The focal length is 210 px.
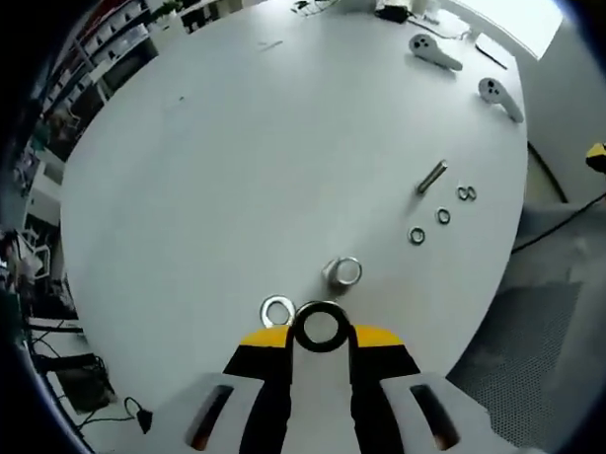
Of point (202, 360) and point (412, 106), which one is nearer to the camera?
point (202, 360)

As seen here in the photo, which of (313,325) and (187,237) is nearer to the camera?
(313,325)

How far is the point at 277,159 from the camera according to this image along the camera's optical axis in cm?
23.6

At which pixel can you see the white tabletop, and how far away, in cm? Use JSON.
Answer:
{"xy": [235, 141], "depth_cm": 25.1}

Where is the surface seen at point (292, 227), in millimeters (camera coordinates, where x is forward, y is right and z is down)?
(211, -10, 0)

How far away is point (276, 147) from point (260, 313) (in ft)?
0.62

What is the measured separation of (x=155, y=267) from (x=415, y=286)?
0.30 metres

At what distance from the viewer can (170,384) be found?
171 mm

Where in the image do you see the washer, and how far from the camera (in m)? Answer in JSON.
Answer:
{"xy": [319, 326], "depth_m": 0.183}

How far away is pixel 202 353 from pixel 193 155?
253 millimetres

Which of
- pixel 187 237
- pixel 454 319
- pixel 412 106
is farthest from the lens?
pixel 412 106

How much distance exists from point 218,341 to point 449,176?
1.098 ft

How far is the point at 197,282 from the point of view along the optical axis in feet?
0.67

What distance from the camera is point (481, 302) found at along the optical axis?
0.17 m

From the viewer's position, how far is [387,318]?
17.8 centimetres

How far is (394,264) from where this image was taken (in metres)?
0.19

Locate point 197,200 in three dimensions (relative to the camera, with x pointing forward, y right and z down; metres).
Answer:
(0.232, -0.129, -0.032)

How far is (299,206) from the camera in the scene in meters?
0.22

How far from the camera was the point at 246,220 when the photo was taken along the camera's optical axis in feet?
0.72
